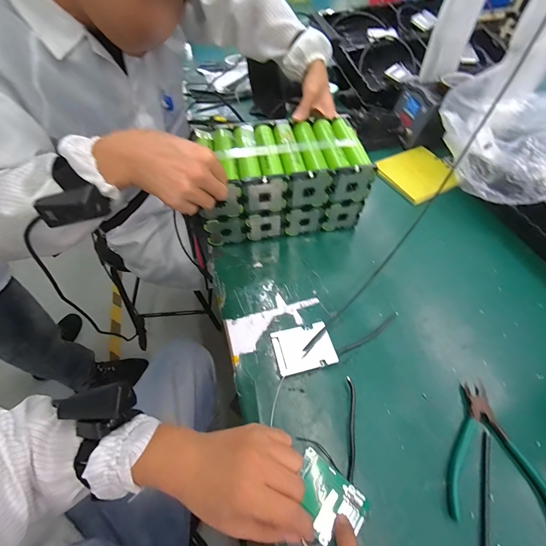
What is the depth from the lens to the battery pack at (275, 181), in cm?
50.2
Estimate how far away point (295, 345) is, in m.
0.395
